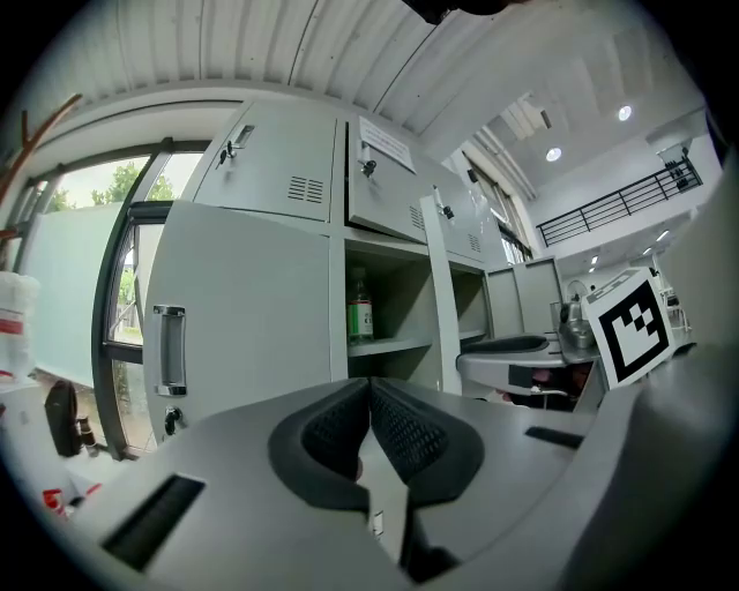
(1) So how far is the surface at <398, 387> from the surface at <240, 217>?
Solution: about 0.291 metres
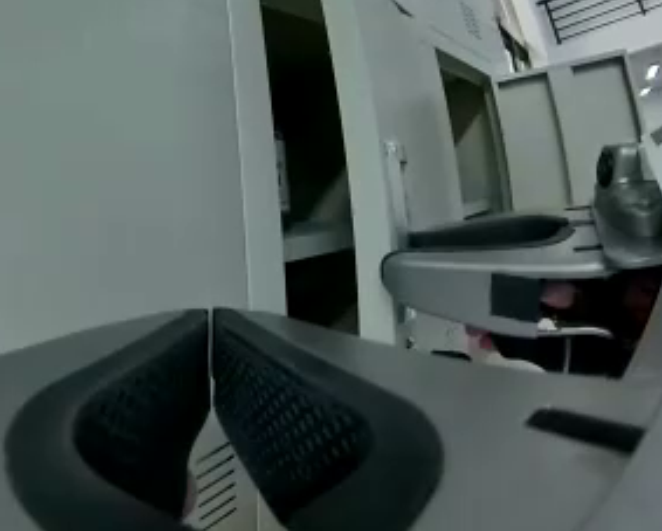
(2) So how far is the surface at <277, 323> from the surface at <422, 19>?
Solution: about 0.455 metres
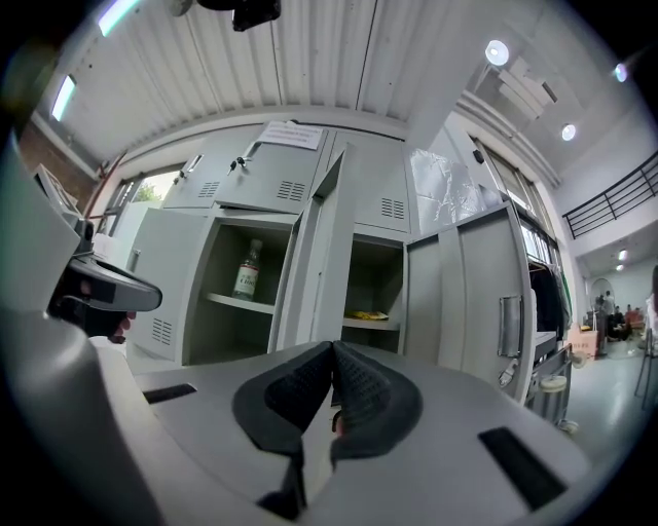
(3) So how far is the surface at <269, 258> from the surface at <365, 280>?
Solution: about 0.467 metres
